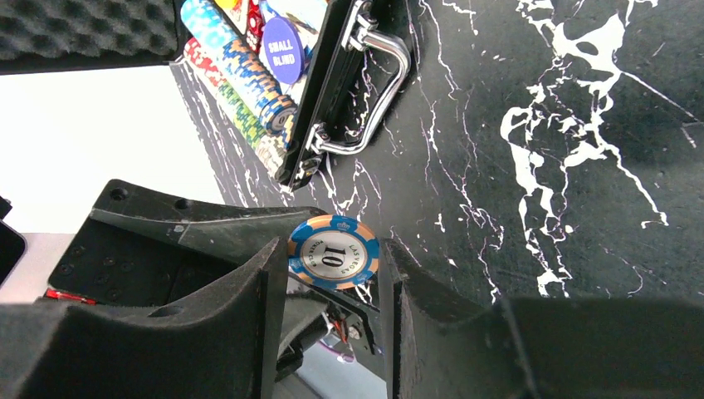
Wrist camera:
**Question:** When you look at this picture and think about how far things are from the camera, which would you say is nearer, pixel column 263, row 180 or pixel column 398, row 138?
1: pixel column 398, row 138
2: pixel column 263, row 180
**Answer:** 1

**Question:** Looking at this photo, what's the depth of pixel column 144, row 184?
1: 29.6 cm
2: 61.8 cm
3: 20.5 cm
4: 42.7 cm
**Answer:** 2

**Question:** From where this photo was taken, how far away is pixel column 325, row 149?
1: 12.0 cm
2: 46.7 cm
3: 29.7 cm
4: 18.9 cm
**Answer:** 3

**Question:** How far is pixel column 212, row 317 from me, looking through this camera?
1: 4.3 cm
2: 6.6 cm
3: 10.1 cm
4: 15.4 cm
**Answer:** 2

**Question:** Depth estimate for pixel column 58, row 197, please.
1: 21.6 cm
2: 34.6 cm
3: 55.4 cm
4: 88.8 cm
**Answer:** 3

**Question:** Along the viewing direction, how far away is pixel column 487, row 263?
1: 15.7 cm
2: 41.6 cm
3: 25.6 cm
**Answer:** 3

